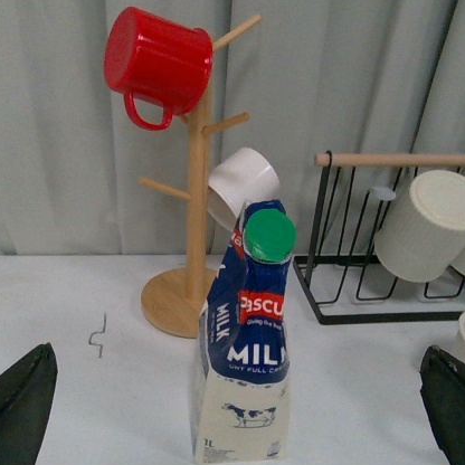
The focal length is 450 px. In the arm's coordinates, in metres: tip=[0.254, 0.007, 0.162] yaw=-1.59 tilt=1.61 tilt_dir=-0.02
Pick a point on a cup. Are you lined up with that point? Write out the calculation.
Cup: pixel (159, 58)
Spot straight below the gripper: below the picture
Error right in the picture ≈ -0.034 m
Error up in the picture ≈ 0.298 m
Picture right, in the arm's axes = (cos(yaw), sin(yaw)) = (cos(-1.59), sin(-1.59)) = (-0.019, -1.000)
Picture up, in the arm's axes = (-sin(yaw), cos(yaw)) = (1.000, -0.019)
Move = error right * picture right + error up * picture up = -0.034 * (-0.019, -1.000) + 0.298 * (1.000, -0.019) = (0.299, 0.028) m
Target = tip + move = (0.254, 0.007) + (0.299, 0.028) = (0.553, 0.035) m
Distance to move = sqrt(0.299^2 + 0.028^2) = 0.300 m
Lined up (within 0.02 m)? 0.300 >= 0.02, so no
